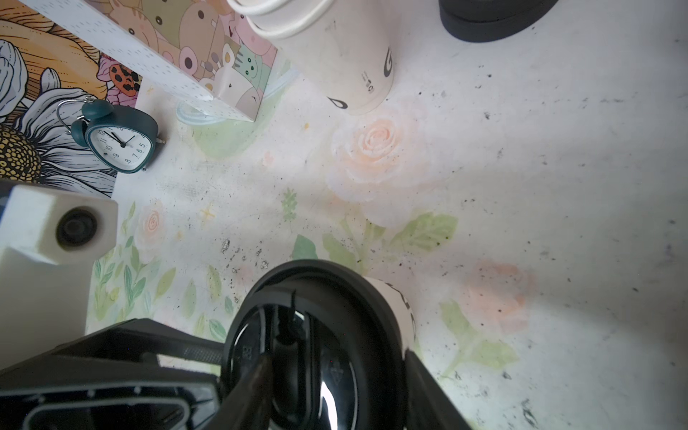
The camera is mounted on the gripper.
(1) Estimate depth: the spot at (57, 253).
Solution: about 120 millimetres
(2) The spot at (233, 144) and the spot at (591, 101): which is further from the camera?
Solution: the spot at (233, 144)
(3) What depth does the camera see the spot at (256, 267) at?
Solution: about 267 millimetres
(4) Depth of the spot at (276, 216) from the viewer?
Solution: about 264 millimetres
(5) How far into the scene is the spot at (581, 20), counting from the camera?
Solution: about 165 millimetres
